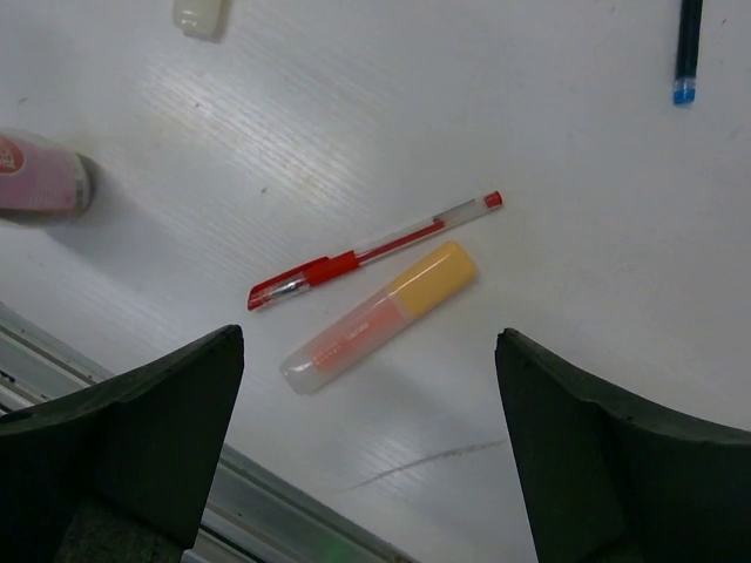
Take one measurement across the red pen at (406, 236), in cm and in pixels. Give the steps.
True span ≈ 14.9 cm
Opposite edges: (247, 300), (501, 199)
Span in the image = √((501 - 247)² + (300 - 199)²) = 273 px
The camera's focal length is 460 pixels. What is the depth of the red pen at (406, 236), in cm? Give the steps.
Distance = focal length × true span / span in the image = 460 × 14.9 / 273 = 25.1 cm
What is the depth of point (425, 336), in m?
0.26
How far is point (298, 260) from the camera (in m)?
0.26
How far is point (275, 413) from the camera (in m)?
0.26
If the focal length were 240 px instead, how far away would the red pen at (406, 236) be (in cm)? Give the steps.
Distance = focal length × true span / span in the image = 240 × 14.9 / 273 = 13.1 cm
